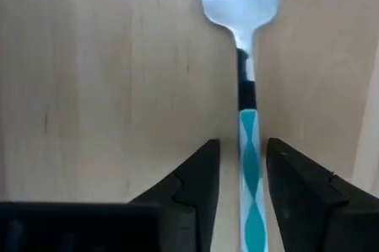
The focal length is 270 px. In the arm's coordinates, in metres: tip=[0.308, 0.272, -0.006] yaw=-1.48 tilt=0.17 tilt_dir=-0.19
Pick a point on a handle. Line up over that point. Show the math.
Handle: at (249, 138)
Going straight down, the gripper lands at: (244, 150)
Error right in the image ≈ 0.001 m
Error up in the image ≈ 0.008 m
Image right, in the arm's axes = (cos(yaw), sin(yaw)) = (cos(-1.48), sin(-1.48)) = (0.091, -0.996)
Image up, in the arm's axes = (-sin(yaw), cos(yaw)) = (0.996, 0.091)
Move = error right × image right + error up × image up = 0.001 × (0.091, -0.996) + 0.008 × (0.996, 0.091) = (0.008, 0.000) m
Goal = tip + move = (0.308, 0.272) + (0.008, 0.000) = (0.316, 0.272) m
Length of the move = √(0.008² + 0.000²) = 0.008 m
Lined up before the move (within 0.02 m)? 0.008 < 0.02, so yes
